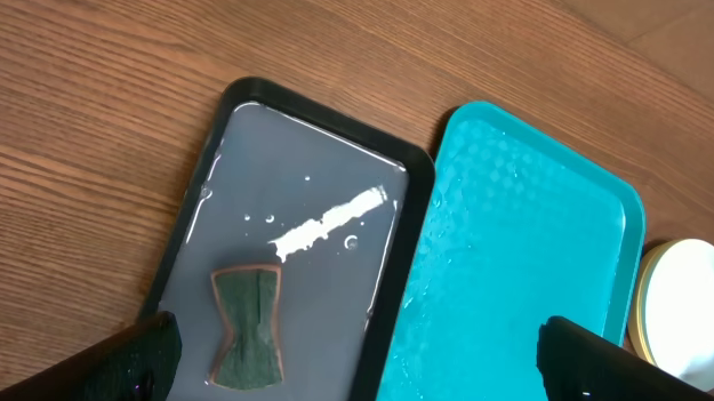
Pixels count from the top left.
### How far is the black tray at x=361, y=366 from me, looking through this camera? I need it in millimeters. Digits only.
320

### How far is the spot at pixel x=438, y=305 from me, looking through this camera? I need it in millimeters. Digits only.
359

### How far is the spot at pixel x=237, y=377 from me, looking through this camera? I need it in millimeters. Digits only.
279

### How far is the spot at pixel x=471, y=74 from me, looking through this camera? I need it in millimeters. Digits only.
398

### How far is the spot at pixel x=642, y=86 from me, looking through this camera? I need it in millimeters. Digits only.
492

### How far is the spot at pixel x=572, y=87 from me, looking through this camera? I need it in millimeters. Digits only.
448

